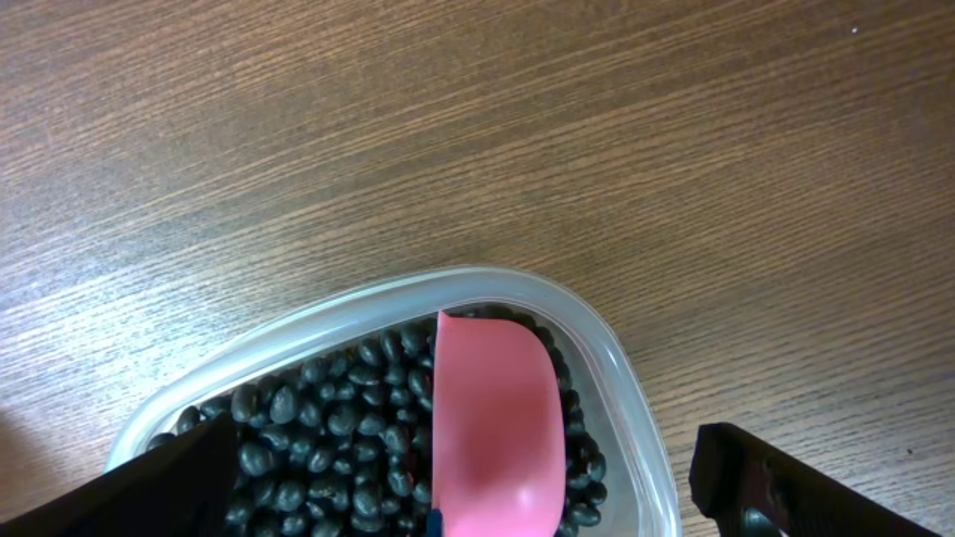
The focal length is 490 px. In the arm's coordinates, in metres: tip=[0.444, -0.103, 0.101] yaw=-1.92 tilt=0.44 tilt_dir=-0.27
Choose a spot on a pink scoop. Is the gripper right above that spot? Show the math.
Pink scoop: pixel (499, 422)
Where the gripper would land: (477, 396)
Gap right in the picture ≈ 0.006 m
Gap up in the picture ≈ -0.007 m
Picture right, in the arm's axes = (cos(yaw), sin(yaw)) = (cos(-1.92), sin(-1.92)) = (-0.342, -0.940)
Picture up, in the arm's axes = (-sin(yaw), cos(yaw)) = (0.940, -0.342)
Move = gap right × picture right + gap up × picture up = 0.006 × (-0.342, -0.940) + (-0.007) × (0.940, -0.342) = (-0.009, -0.003) m
New position = tip + move = (0.444, -0.103) + (-0.009, -0.003) = (0.435, -0.106) m
Distance to move = √((-0.009)² + (-0.003)²) = 0.009 m
Lined up (within 0.02 m)? 0.009 < 0.02, so yes
